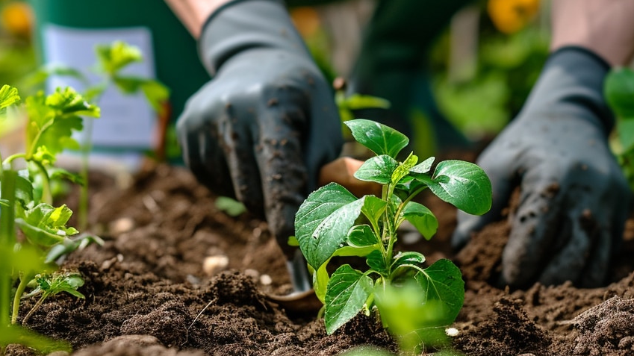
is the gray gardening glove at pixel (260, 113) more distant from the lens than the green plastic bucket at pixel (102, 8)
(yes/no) No
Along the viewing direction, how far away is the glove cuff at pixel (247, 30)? Approx. 0.90 m
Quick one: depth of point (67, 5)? Approx. 1.19 m
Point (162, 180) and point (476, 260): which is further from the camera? Point (162, 180)
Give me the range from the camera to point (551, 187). Approx. 0.82 m
